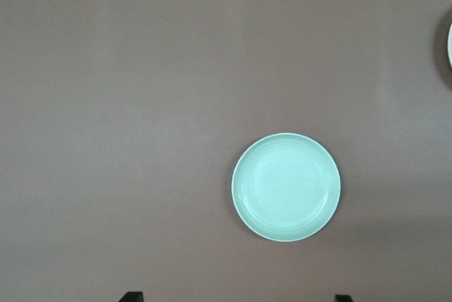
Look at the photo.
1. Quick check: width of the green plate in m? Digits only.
0.198
